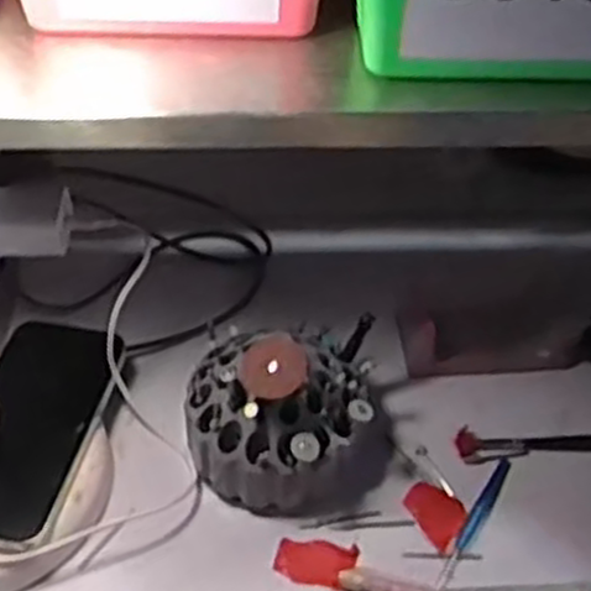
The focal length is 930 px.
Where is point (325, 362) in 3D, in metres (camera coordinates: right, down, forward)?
(0.018, 0.038, 0.531)

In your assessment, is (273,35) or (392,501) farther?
(392,501)

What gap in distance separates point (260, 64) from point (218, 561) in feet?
0.907

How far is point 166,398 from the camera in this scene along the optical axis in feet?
1.952

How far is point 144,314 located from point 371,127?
29.1cm

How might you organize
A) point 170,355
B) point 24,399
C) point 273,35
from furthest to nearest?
point 170,355
point 24,399
point 273,35

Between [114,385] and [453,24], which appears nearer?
[453,24]

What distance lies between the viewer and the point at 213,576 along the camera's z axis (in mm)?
525

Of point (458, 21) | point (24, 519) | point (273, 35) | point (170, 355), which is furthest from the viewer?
point (170, 355)

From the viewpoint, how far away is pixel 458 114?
42.1 cm

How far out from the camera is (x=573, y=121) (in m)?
0.426

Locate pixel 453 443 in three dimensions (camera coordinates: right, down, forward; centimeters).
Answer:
(9.9, 9.2, 58.0)

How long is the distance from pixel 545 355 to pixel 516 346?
2.1 centimetres

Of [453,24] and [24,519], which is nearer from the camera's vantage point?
[453,24]

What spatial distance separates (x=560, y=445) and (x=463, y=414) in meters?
0.065

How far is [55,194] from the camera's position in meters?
0.561

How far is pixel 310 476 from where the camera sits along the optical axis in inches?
20.29

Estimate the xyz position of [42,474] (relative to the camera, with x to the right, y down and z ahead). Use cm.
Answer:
(-13.5, 9.5, 50.5)

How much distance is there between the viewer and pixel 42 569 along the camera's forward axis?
1.656 ft

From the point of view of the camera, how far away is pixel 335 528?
0.540 metres

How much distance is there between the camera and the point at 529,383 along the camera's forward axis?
621mm

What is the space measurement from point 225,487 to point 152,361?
120mm

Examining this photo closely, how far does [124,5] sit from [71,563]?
0.977ft
